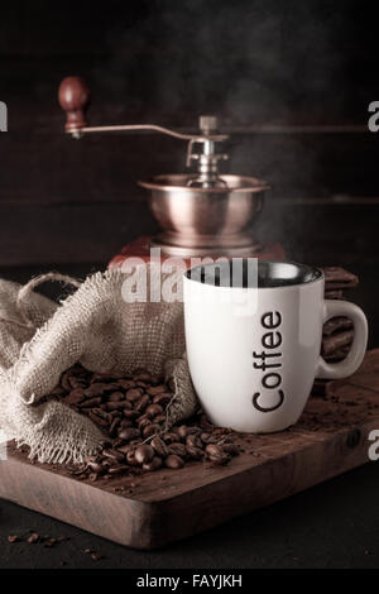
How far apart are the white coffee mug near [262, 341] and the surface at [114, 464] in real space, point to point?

Approx. 103 mm.

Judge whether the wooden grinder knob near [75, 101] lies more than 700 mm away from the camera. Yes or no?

Yes.

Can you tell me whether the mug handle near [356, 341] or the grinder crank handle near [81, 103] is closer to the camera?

The mug handle.

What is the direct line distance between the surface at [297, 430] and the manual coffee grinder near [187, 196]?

Approx. 308 mm.

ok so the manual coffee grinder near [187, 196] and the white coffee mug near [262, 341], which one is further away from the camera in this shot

The manual coffee grinder.

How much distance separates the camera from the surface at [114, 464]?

Approx. 730 mm.

